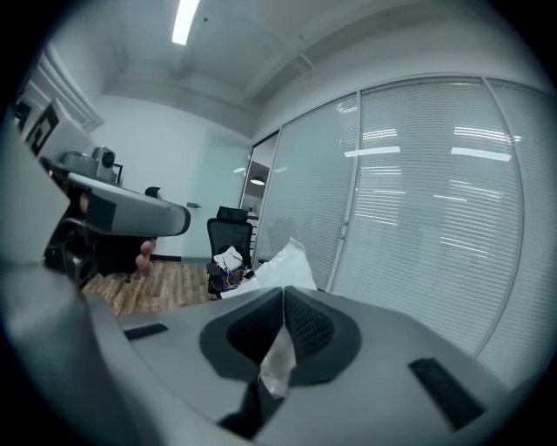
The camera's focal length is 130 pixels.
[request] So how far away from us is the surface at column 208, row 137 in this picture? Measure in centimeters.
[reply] 184.9 centimeters
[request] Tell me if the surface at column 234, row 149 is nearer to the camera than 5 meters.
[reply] yes
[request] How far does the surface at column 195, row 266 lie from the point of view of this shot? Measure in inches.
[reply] 76.1 inches
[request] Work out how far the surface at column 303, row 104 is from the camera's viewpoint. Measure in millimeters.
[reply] 1303 millimeters
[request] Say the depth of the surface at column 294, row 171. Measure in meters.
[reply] 1.296 meters
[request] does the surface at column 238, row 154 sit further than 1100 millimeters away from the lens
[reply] yes
